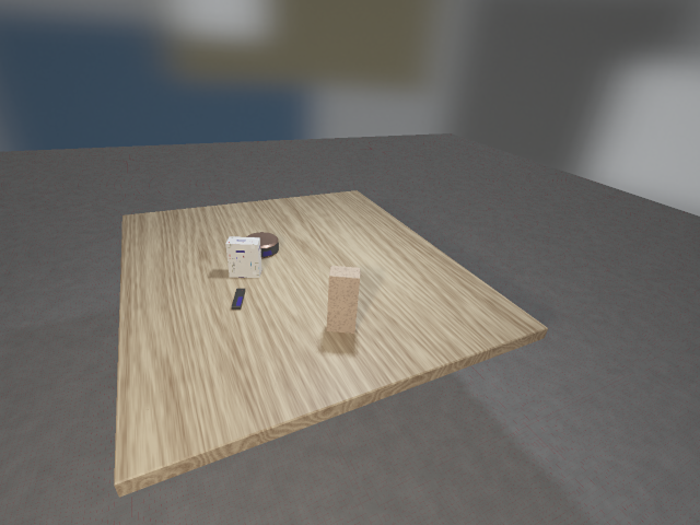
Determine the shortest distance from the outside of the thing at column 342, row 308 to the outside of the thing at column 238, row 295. 175mm
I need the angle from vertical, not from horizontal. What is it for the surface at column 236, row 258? 0°
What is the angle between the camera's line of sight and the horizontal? 30°
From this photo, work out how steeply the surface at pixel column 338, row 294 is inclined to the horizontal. 90°
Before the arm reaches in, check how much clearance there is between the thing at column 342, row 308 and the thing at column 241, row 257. 211mm
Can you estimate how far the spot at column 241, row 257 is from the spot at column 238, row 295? 94mm
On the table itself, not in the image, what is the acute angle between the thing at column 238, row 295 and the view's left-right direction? 85°
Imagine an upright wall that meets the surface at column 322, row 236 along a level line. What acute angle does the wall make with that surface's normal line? 0°
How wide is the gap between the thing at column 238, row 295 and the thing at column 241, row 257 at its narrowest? 53mm
